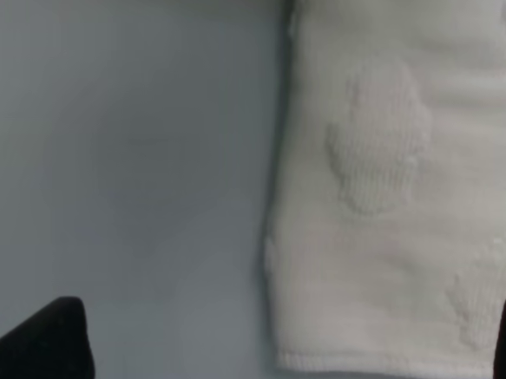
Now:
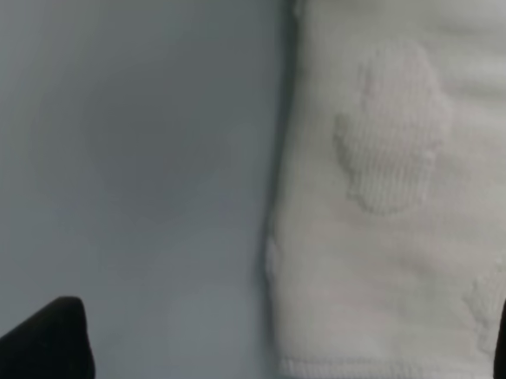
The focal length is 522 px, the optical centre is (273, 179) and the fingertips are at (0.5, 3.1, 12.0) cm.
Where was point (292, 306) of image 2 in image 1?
[288, 302]
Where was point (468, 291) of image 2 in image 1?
[449, 286]
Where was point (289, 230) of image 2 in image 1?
[285, 230]
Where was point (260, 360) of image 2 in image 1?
[259, 354]
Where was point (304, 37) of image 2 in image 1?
[297, 55]
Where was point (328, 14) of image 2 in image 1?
[320, 33]
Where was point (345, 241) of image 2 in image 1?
[337, 240]
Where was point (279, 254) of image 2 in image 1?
[276, 253]
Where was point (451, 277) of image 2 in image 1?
[434, 273]
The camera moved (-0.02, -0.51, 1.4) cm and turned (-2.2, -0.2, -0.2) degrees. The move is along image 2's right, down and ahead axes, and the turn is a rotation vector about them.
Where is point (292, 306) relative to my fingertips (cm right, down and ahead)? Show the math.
In image 1: (288, 302)
Lens distortion: small
Corrected for the turn = (288, 302) rotated by (2.2, 0.2, 0.2) degrees = (289, 281)
Shift in y = 281 − 306 = -25 px
Pixels from centre = 281 − 179 = 102 px
Depth = (focal length × move down − pixels from centre × move ahead) ÷ shift = (522 × (-0.51) − 102 × 1.4) ÷ (-25) = (-266.22 − 142.8) ÷ (-25) = -409.02 ÷ (-25) = 16.4 cm
Right of the camera = (x − centre x) × depth ÷ focal length = (292 − 273) × 16.4 ÷ 522 = 0.6 cm
Down from the camera = (y − centre y) × depth ÷ focal length = (306 − 179) × 16.4 ÷ 522 = 4.0 cm
From the fingertips = (right, down, depth) − fingertips = (0.6, 4.0, 16.4) − (0.5, 3.1, 12.0) = (0.1, 0.9, 4.4) cm
Between the fingers? no
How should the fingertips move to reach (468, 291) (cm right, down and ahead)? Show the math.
In image 1: (449, 286)
Lens distortion: small
Corrected for the turn = (449, 286) rotated by (2.2, 0.2, 0.2) degrees = (449, 266)
Shift in y = 266 − 291 = -25 px
Pixels from centre = 266 − 179 = 87 px
Depth = (focal length × move down − pixels from centre × move ahead) ÷ shift = (522 × (-0.51) − 87 × 1.4) ÷ (-25) = (-266.22 − 121.8) ÷ (-25) = -388.02 ÷ (-25) = 15.5 cm
Right of the camera = (x − centre x) × depth ÷ focal length = (468 − 273) × 15.5 ÷ 522 = 5.8 cm
Down from the camera = (y − centre y) × depth ÷ focal length = (291 − 179) × 15.5 ÷ 522 = 3.3 cm
From the fingertips = (right, down, depth) − fingertips = (5.8, 3.3, 15.5) − (0.5, 3.1, 12.0) = (5.3, 0.2, 3.5) cm
Between the fingers? no
